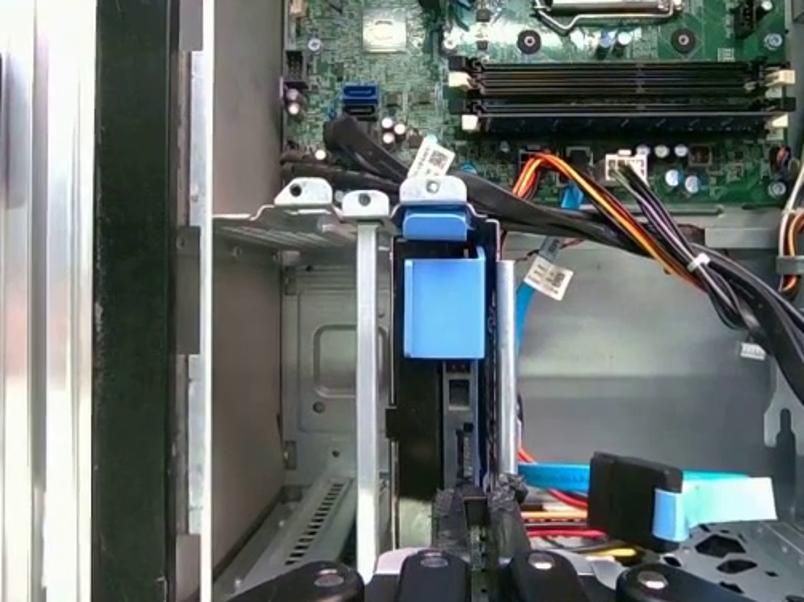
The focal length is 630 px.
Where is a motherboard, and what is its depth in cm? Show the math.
Position in the image: (593, 23)
Opposite edges: (286, 43), (784, 43)
Span in pixels = 784 - 286 = 498 px
True span: about 24.1 cm
Distance = focal length * true span / span in pixels = 630 * 24.1 / 498 = 30.5 cm
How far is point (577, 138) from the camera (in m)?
0.298
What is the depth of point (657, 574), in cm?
10.6
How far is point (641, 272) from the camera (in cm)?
32.1
